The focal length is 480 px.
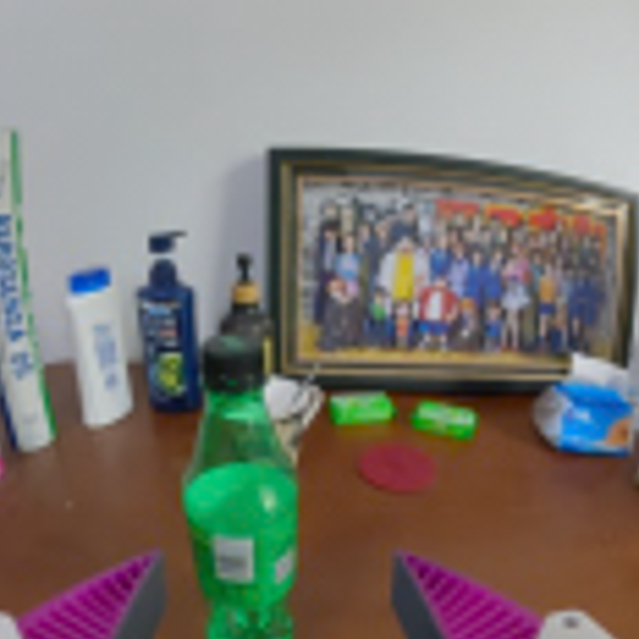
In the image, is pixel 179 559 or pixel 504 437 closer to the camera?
pixel 179 559

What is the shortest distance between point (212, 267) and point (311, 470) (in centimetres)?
38.0

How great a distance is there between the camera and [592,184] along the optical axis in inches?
25.93

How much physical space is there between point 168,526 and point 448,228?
1.798 ft

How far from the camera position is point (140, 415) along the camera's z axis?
0.627 meters

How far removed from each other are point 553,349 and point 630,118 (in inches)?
18.56

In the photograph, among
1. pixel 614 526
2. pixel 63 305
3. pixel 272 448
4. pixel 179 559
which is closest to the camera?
pixel 272 448

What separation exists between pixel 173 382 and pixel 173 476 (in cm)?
15.2

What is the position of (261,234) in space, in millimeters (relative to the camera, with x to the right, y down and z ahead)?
(-88, -135, 745)

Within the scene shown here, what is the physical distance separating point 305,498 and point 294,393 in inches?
4.53

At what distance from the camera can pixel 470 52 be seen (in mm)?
660

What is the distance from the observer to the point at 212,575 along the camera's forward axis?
23.4 centimetres

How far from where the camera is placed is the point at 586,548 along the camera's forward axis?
15.74 inches

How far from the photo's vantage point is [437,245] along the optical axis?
2.274 feet

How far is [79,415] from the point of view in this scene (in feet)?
2.012

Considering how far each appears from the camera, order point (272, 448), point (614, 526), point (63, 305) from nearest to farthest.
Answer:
point (272, 448)
point (614, 526)
point (63, 305)

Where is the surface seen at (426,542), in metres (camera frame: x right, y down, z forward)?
(0.107, 0.210, 0.420)

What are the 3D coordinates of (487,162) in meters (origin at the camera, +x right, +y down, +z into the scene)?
(0.246, -0.234, 0.650)

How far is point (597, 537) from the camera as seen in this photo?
414 mm

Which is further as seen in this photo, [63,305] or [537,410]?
[63,305]

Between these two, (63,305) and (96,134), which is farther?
(63,305)

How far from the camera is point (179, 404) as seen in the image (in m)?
0.633

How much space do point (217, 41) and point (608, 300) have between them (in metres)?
0.750
